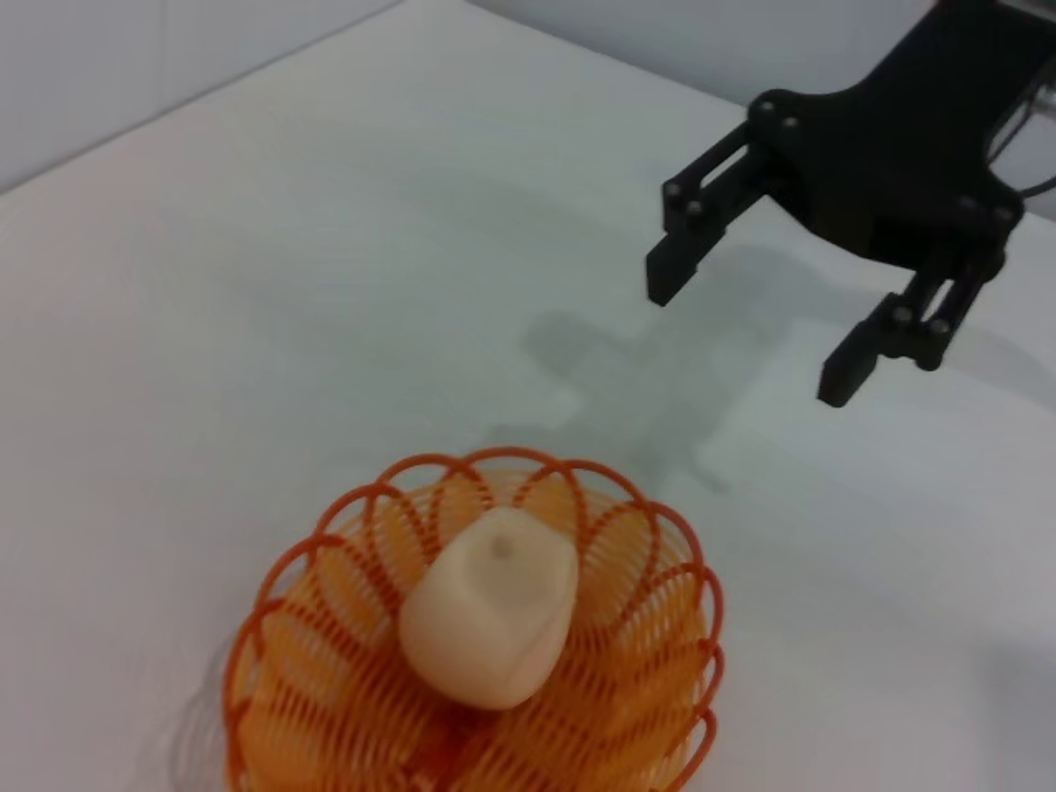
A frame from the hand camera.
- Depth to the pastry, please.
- about 12.1 in
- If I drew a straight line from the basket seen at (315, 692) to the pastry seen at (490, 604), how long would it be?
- about 2.3 in
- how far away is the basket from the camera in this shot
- about 11.9 in
